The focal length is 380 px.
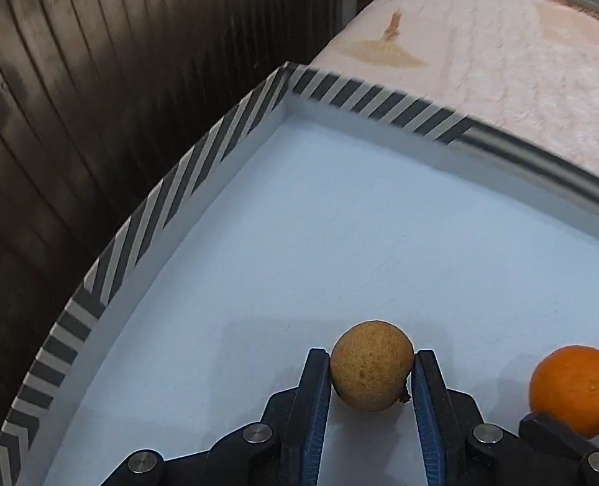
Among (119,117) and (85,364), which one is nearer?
(85,364)

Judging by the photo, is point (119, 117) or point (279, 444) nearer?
point (279, 444)

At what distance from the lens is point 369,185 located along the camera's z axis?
18.5 centimetres

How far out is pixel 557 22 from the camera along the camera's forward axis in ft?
1.037

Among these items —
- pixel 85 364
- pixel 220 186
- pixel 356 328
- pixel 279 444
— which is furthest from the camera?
pixel 220 186

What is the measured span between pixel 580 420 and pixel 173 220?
17.2cm

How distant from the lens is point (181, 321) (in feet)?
0.504

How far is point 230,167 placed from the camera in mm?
191

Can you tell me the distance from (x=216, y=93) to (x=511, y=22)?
33.0 cm

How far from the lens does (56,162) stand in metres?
0.250

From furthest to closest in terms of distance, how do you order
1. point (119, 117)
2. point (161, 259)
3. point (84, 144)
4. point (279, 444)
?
point (119, 117) > point (84, 144) > point (161, 259) > point (279, 444)

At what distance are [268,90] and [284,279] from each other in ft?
0.342

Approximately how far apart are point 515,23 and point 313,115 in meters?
0.277

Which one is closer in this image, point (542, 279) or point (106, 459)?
point (106, 459)

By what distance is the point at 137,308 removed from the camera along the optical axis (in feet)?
0.520

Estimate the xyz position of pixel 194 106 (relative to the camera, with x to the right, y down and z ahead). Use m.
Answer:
(-0.117, -0.146, 0.385)

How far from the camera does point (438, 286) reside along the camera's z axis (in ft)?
0.495

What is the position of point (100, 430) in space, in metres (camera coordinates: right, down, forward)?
(-0.086, 0.073, 0.129)

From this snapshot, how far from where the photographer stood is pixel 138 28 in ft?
0.886

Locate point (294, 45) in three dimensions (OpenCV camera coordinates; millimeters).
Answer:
(-18, -297, 522)

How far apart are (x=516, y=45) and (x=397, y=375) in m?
0.325

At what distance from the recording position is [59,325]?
119 mm
